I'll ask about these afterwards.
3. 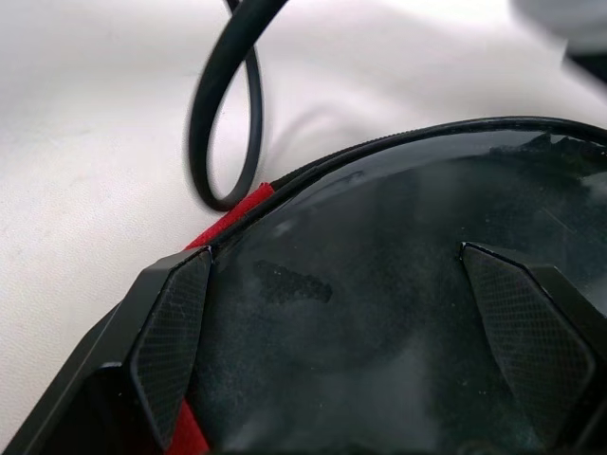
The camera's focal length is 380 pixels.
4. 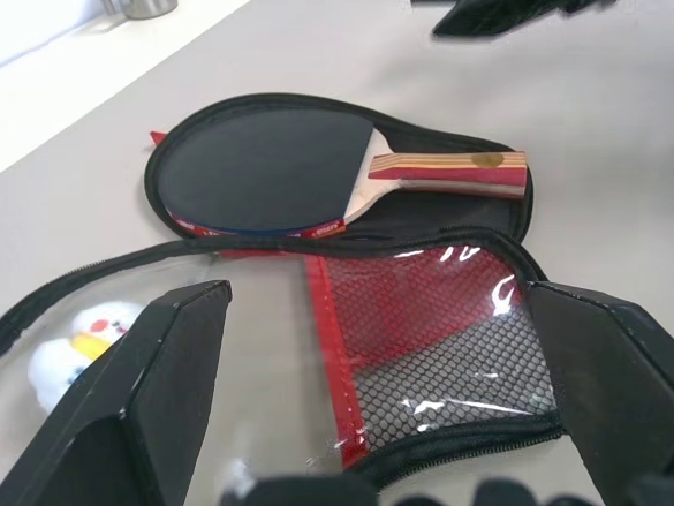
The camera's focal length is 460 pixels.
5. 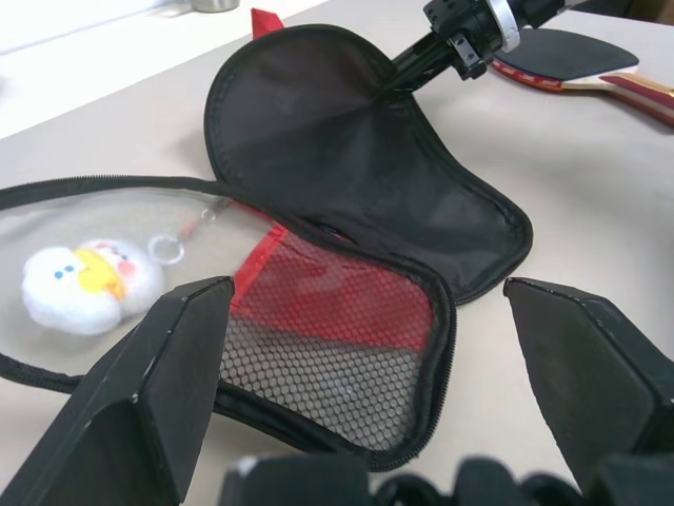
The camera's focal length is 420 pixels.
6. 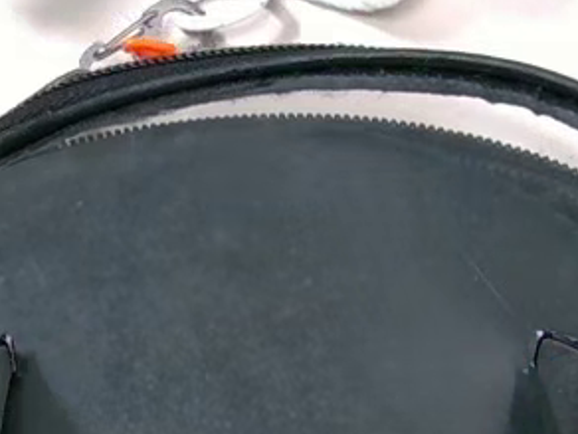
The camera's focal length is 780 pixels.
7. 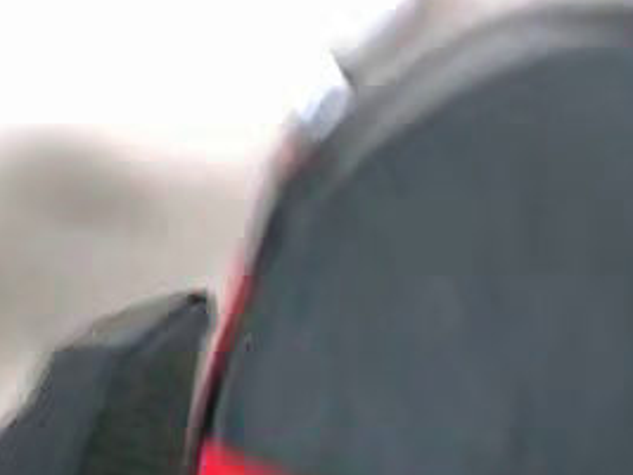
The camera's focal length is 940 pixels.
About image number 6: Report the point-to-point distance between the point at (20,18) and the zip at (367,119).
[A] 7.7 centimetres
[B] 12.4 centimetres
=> [A] 7.7 centimetres
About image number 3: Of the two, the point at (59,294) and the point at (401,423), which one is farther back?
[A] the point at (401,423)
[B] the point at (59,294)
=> [B] the point at (59,294)
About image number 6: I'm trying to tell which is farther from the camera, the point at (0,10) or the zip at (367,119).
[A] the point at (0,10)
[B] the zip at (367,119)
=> [A] the point at (0,10)
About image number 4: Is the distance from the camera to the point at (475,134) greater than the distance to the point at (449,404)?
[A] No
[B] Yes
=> [B] Yes
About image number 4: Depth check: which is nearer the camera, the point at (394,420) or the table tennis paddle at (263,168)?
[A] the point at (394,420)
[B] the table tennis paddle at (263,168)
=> [A] the point at (394,420)
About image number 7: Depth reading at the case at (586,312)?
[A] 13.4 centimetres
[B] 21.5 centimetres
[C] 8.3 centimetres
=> [B] 21.5 centimetres
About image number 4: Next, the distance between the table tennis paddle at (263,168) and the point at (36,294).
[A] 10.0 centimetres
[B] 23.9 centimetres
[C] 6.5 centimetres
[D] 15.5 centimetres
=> [D] 15.5 centimetres
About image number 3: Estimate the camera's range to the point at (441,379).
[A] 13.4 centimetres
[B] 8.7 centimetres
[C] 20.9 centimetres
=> [B] 8.7 centimetres
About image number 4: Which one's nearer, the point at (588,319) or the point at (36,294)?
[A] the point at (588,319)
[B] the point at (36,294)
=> [A] the point at (588,319)
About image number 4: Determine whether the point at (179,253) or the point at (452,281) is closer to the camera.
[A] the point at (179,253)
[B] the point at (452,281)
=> [B] the point at (452,281)
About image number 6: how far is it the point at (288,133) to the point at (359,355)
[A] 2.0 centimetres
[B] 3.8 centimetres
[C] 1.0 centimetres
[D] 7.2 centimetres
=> [B] 3.8 centimetres
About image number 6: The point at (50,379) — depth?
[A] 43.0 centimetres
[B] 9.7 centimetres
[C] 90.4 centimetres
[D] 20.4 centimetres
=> [B] 9.7 centimetres
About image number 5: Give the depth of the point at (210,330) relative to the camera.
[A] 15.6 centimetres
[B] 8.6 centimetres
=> [B] 8.6 centimetres
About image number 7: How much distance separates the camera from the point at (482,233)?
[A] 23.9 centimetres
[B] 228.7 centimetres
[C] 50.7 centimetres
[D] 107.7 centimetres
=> [A] 23.9 centimetres
